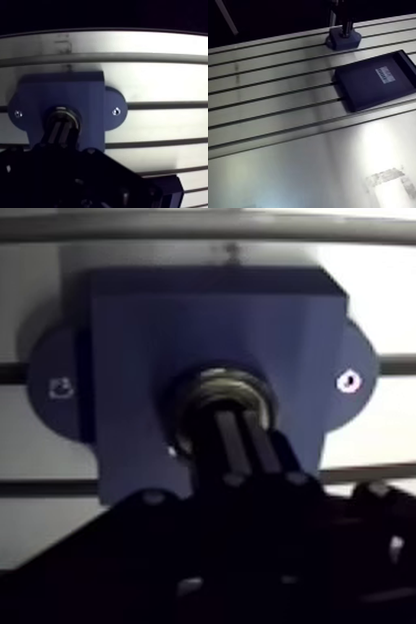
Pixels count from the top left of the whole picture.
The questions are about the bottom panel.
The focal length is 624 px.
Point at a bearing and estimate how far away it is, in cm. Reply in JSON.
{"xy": [221, 389], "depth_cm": 17.7}
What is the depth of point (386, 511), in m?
0.122
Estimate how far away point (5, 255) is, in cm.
18.8
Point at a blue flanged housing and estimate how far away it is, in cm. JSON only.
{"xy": [139, 341], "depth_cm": 17.7}
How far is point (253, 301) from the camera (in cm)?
17.2
